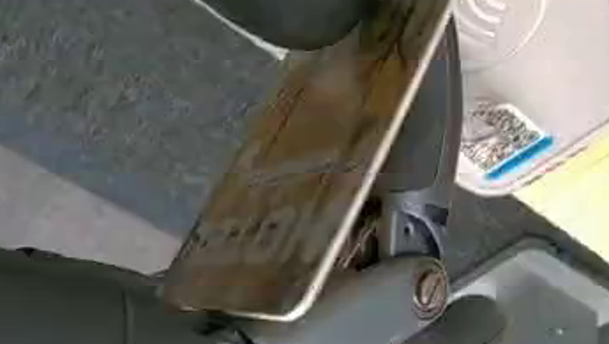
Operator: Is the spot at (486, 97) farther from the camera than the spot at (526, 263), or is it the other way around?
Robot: I think the spot at (526, 263).
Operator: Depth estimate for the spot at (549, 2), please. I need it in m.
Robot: It's roughly 0.163 m from the lens.
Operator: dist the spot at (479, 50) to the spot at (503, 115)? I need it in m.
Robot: About 0.021 m, straight-line.
